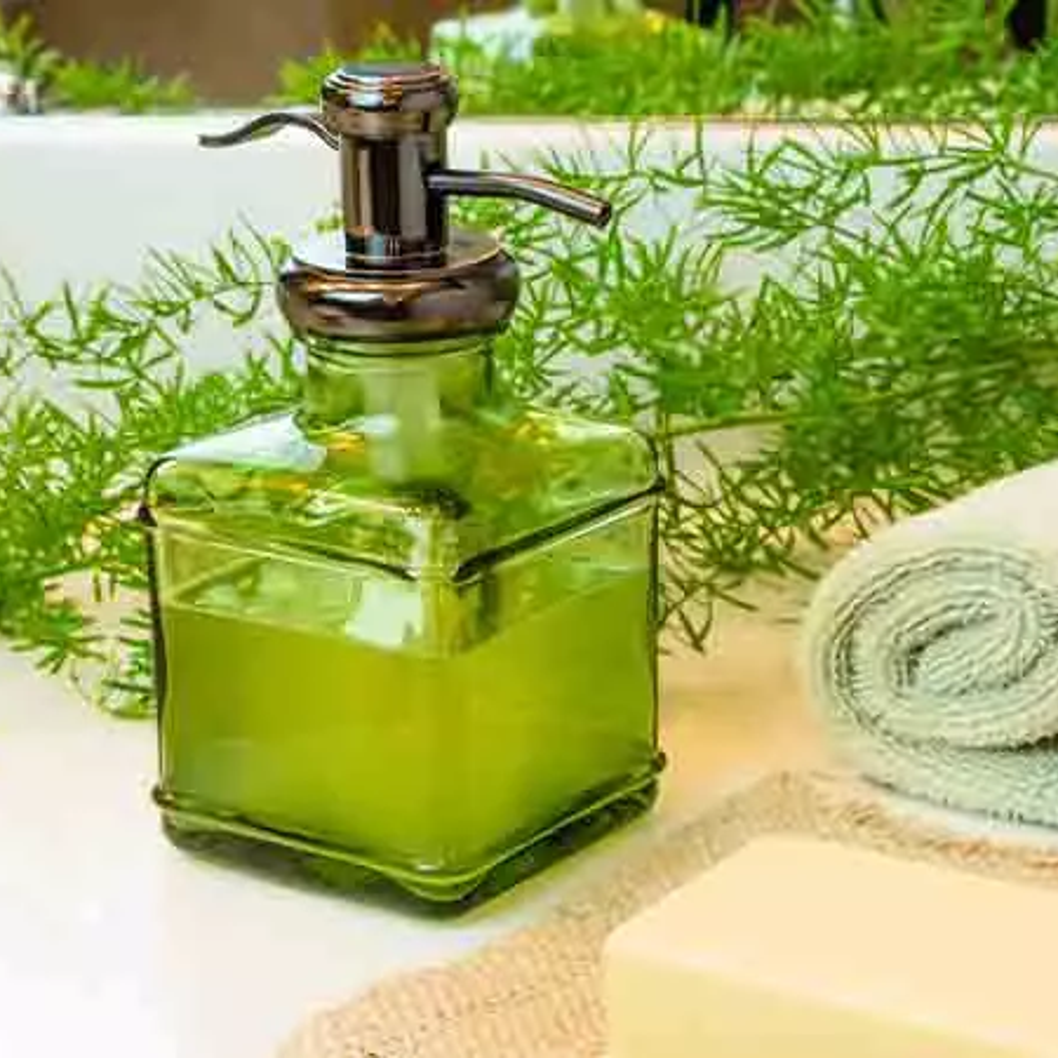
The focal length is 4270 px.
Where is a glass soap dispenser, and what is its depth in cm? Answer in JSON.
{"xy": [403, 558], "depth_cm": 87.8}
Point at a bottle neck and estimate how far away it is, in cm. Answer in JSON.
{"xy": [398, 405], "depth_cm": 90.0}
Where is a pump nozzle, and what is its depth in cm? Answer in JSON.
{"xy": [403, 163], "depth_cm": 87.0}
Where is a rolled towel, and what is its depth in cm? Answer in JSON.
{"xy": [1056, 605], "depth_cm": 92.3}
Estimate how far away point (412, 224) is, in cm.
87.0
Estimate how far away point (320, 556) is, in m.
0.890
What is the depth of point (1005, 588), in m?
0.927
